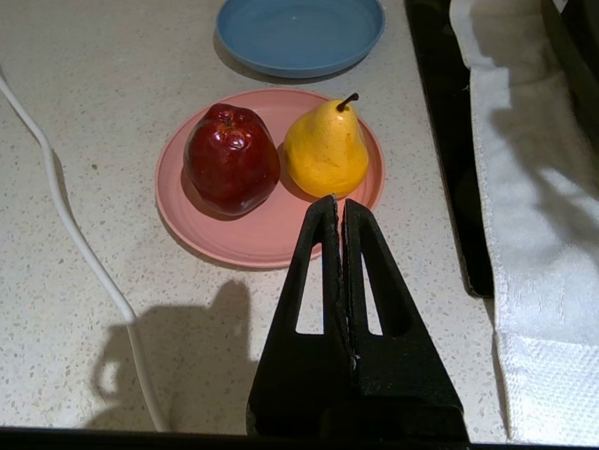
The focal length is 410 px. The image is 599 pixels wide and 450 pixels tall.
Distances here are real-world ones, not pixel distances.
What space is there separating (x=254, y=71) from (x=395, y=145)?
0.616 ft

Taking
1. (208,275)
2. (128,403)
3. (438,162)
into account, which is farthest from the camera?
(438,162)

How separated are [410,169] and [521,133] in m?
0.118

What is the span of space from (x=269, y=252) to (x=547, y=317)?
0.711 ft

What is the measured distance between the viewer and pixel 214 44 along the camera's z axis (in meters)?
0.499

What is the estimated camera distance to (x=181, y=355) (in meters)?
0.296

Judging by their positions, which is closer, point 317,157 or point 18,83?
point 317,157

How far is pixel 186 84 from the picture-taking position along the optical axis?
45.8cm

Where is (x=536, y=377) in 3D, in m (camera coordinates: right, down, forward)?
(0.164, 0.106, 0.281)

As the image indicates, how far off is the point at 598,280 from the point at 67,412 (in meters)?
0.401

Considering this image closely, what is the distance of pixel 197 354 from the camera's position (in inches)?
11.67

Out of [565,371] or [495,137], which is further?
[495,137]

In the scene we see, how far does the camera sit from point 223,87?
1.495ft

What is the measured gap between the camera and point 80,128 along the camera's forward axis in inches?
16.47

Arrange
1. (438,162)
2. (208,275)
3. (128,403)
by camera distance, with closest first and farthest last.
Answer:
(128,403) → (208,275) → (438,162)

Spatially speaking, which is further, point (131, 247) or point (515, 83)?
point (515, 83)

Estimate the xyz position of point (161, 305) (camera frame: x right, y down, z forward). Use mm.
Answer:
(-108, 63, 316)

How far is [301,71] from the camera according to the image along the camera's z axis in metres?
0.437

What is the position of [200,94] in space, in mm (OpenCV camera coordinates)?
(-110, -143, 448)

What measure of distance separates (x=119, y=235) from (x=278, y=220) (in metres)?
0.139

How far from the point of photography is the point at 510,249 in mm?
333

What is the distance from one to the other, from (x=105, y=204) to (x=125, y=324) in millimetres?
121

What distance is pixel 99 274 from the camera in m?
0.329
